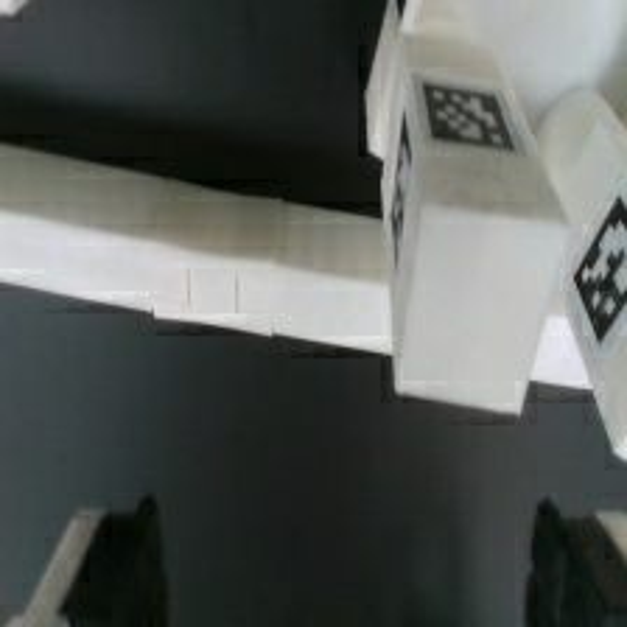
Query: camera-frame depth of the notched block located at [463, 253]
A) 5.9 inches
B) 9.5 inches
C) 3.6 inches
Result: C
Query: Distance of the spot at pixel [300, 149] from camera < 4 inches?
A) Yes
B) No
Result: B
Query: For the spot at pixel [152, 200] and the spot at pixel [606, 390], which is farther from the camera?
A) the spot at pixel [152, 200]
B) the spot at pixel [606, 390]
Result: A
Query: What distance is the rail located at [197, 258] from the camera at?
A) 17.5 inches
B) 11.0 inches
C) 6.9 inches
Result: C
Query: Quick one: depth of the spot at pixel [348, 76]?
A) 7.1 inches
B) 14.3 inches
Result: A
